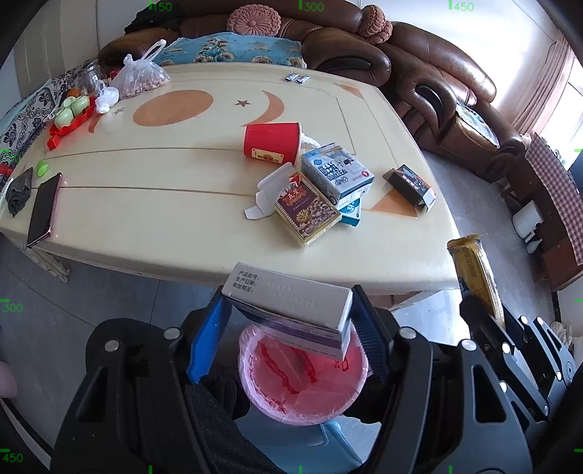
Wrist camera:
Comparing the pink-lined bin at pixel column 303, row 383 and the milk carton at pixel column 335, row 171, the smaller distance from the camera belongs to the milk carton.
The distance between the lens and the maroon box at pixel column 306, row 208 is 27.8 centimetres.
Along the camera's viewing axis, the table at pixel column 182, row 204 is 28.8 centimetres out.
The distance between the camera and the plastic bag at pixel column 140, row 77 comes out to 42.2 centimetres.
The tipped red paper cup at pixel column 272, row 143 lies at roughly 31.8 centimetres from the camera.
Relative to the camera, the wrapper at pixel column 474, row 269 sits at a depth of 10.6 centimetres.
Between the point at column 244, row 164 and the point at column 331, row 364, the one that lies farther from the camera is the point at column 331, row 364.
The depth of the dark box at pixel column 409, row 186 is 35.5 centimetres.
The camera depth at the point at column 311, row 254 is 28.3 centimetres.
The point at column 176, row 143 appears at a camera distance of 35.3 centimetres.
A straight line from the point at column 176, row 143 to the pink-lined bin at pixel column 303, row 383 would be 68.8 centimetres long.
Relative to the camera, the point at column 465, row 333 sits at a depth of 71.9 centimetres.
